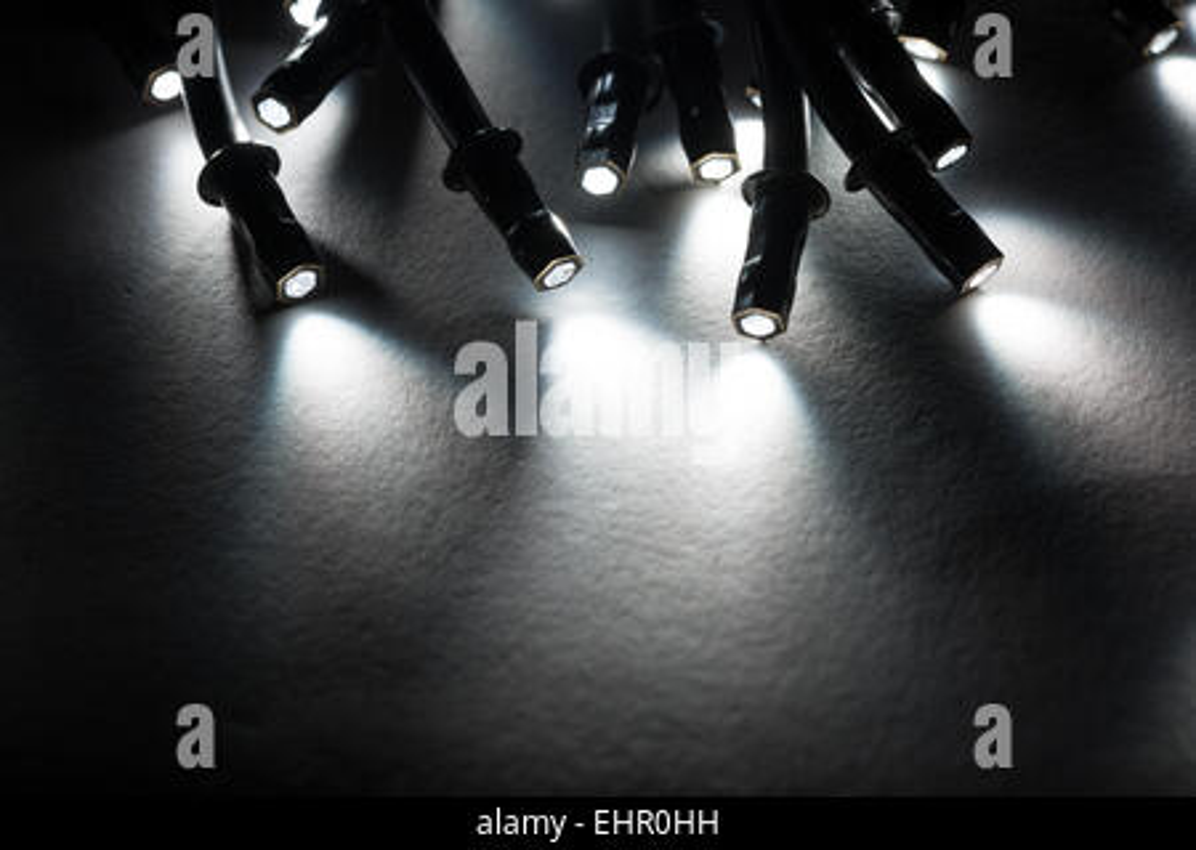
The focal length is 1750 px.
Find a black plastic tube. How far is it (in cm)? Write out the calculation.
Pixel: (251, 187)
Opposite edges: (195, 78), (304, 298)
Span in the image = √((304 − 195)² + (298 − 78)²) = 246 px
Physical span ≈ 2.5 cm
Depth = focal length × physical span / span in the image = 1750 × 2.5 / 246 = 17.8 cm
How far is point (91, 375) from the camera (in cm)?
17.5
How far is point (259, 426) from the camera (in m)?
0.170
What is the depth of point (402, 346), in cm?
17.6
